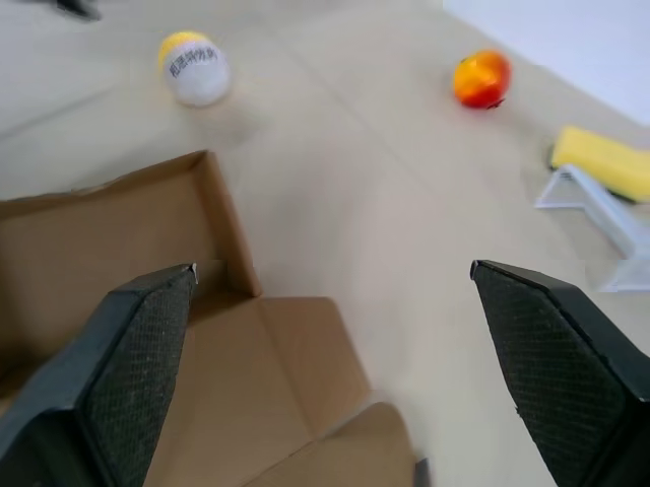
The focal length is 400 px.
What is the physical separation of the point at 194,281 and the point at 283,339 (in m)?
0.129

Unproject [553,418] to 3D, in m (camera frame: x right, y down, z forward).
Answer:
(0.042, 0.032, 0.071)

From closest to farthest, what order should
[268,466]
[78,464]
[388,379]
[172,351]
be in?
[78,464] → [172,351] → [268,466] → [388,379]

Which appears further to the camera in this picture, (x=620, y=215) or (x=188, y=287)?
(x=620, y=215)

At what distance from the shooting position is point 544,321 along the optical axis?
7.2 cm

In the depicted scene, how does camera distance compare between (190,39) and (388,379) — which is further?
(190,39)

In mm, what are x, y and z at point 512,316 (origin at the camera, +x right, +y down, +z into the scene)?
(41, 16, 85)

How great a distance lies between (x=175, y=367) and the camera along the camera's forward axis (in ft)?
0.296

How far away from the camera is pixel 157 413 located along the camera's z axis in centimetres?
7.8

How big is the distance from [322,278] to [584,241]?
10.36 inches

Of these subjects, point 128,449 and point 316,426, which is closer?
point 128,449

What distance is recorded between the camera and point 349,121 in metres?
0.451

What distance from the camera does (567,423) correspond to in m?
0.067

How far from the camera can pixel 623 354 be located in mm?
61

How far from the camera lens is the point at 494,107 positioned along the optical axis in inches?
19.66

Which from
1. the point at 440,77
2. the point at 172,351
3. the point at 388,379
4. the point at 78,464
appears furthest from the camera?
the point at 440,77

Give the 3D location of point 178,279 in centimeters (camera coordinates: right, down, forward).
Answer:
(-3.3, 0.9, 9.3)

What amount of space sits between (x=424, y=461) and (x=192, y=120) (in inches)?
14.55

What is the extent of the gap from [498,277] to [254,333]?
0.508ft

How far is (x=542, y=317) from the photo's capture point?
0.239 feet

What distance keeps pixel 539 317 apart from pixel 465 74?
1.575 ft

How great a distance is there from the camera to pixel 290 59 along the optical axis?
0.521 meters
